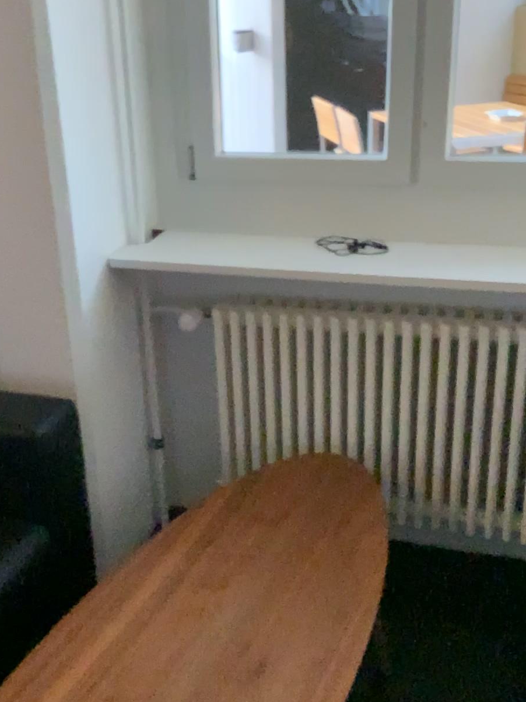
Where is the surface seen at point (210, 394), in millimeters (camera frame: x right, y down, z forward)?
(-151, 126, 2682)

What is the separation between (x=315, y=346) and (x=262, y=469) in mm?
351

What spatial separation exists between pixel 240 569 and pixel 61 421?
55 cm

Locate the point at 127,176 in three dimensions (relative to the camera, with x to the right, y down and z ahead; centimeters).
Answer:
(-36, -46, 246)

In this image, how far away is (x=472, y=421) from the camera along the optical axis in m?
2.45

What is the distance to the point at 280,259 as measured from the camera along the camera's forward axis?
7.64ft

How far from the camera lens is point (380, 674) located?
222 centimetres

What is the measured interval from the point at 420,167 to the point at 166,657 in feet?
4.57

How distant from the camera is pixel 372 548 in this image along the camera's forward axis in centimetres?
203

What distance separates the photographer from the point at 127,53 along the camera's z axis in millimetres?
2382

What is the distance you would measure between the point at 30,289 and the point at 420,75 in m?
1.08

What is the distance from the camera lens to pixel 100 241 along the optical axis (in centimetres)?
235

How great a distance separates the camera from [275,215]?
261 centimetres

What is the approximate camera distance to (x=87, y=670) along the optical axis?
167 centimetres

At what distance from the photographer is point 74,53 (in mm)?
2151

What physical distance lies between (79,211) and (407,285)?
2.65 ft

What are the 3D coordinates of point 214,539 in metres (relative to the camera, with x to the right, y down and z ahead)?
(-0.11, 0.42, 2.07)
